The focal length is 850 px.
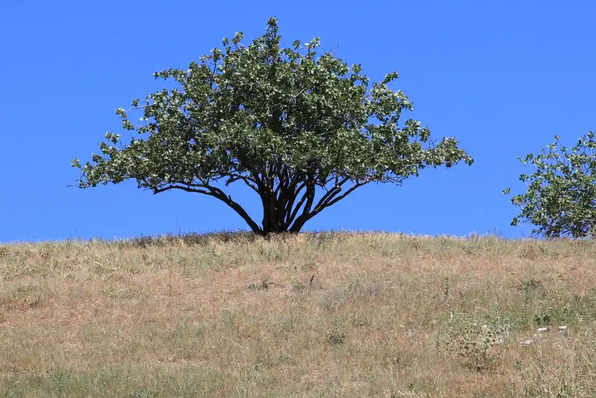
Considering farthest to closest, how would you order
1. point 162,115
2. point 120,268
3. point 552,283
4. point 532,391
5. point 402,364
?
point 162,115 > point 120,268 > point 552,283 > point 402,364 > point 532,391

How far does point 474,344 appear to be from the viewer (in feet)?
50.9

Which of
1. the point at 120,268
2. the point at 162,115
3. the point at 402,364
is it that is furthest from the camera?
the point at 162,115

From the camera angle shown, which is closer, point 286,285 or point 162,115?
point 286,285

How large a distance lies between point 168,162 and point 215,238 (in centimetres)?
335

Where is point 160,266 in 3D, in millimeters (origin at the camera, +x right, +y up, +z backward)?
(-4302, -2091, -26330)

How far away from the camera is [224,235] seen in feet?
108

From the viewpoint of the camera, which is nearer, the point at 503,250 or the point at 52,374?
the point at 52,374

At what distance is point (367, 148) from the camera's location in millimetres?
32190

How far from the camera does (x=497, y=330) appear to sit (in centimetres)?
1727

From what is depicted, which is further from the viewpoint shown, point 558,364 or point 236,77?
point 236,77

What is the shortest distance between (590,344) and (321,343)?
17.0ft

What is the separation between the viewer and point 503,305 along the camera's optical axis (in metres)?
19.7

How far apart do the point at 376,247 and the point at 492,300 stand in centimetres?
803

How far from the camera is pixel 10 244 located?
105ft

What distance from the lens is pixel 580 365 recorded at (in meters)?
13.9

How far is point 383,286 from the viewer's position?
2226cm

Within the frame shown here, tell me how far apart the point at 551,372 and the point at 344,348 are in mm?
4488

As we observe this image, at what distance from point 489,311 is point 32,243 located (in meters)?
19.5

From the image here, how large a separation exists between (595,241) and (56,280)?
57.9 ft

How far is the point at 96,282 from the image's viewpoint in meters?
23.7

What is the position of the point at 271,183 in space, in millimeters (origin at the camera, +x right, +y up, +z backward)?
(-1035, 625, -33043)

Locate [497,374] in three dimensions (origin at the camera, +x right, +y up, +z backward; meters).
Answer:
(3.37, -2.95, -14.47)
